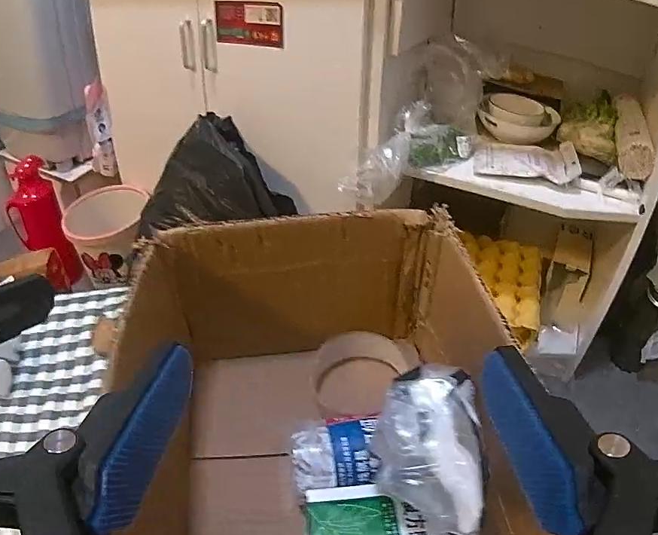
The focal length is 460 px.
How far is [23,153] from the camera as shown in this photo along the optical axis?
1123 millimetres

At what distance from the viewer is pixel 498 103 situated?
0.816m

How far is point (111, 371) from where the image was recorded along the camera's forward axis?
0.763 feet

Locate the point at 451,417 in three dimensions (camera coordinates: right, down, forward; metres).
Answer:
(0.055, 0.069, 0.200)

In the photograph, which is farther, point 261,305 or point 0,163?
point 0,163

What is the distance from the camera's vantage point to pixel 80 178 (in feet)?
3.577

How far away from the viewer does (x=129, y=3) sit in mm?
779

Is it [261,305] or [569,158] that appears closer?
[261,305]

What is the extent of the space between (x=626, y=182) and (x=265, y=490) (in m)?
0.725

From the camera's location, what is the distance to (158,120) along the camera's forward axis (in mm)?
938

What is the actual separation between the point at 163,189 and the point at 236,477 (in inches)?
26.51

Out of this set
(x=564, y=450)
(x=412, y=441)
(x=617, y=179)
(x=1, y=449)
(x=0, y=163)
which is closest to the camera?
(x=564, y=450)

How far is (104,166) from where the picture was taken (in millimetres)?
1099

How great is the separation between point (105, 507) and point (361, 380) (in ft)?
1.114

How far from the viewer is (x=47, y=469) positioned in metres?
0.070

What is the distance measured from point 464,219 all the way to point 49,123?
3.511 feet

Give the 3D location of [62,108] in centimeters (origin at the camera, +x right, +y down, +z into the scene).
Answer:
(-67.5, -38.3, 98.6)

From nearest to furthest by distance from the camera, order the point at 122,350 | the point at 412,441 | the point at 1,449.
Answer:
the point at 412,441
the point at 122,350
the point at 1,449

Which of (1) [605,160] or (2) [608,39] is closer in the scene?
(1) [605,160]

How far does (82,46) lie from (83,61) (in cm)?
3.9

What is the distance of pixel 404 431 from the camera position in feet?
0.666

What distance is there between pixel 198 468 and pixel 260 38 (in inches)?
25.90

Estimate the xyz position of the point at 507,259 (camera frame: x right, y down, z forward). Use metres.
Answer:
(0.395, -0.013, 0.981)
